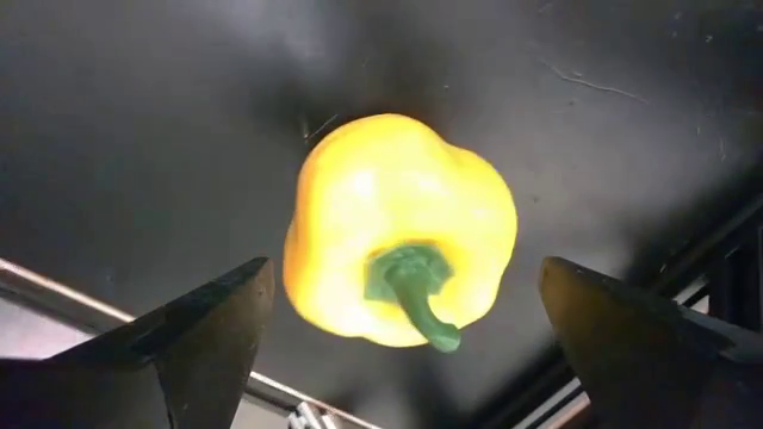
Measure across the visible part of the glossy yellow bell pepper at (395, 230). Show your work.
Actual span ≈ 6.7 cm
Endpoints: (295, 208), (510, 256)
Apparent span = sqrt((510 - 295)^2 + (256 - 208)^2) = 220 px
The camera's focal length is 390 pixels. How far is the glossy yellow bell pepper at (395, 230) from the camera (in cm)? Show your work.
Distance = focal length * actual span / apparent span = 390 * 6.7 / 220 = 11.9 cm
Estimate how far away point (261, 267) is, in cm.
9.8
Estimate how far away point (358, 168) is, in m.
0.11
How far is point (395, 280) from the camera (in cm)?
11.1
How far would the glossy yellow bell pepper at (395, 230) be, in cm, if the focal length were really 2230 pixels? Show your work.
Distance = focal length * actual span / apparent span = 2230 * 6.7 / 220 = 67.9 cm
